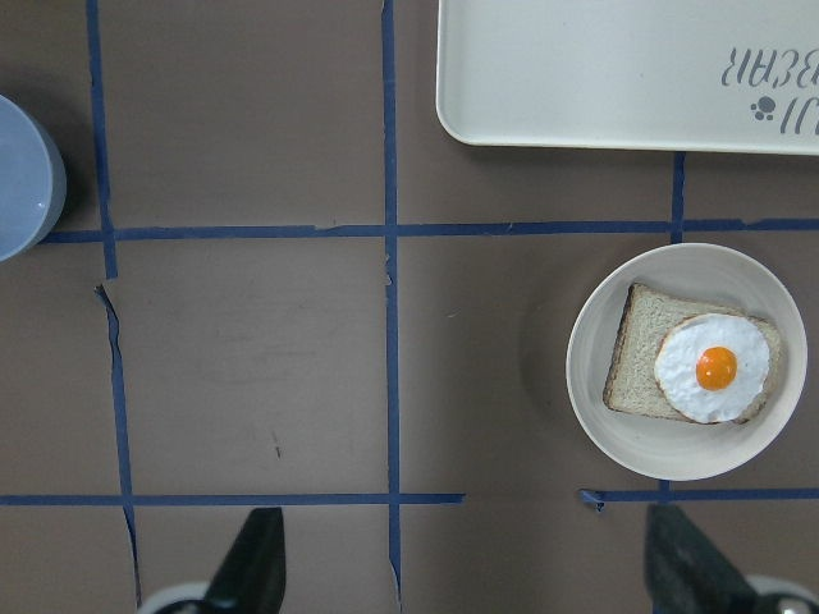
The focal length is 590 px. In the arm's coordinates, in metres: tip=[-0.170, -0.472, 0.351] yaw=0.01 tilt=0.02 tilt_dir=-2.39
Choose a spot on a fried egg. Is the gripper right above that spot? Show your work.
Fried egg: at (712, 361)
Where the gripper would land: (433, 326)
Offset right in the picture ≈ 0.227 m
Offset up in the picture ≈ -0.024 m
Picture right, in the arm's axes = (cos(yaw), sin(yaw)) = (cos(0.01), sin(0.01)) = (1.000, 0.010)
Picture up, in the arm's axes = (-sin(yaw), cos(yaw)) = (-0.010, 1.000)
Move = offset right × picture right + offset up × picture up = 0.227 × (1.000, 0.010) + (-0.024) × (-0.010, 1.000) = (0.227, -0.022) m
Goal = tip + move = (-0.170, -0.472) + (0.227, -0.022) = (0.057, -0.494) m
Distance to move = √(0.227² + (-0.022)²) = 0.228 m
Lined up (within 0.02 m)? 0.228 ≥ 0.02, so no
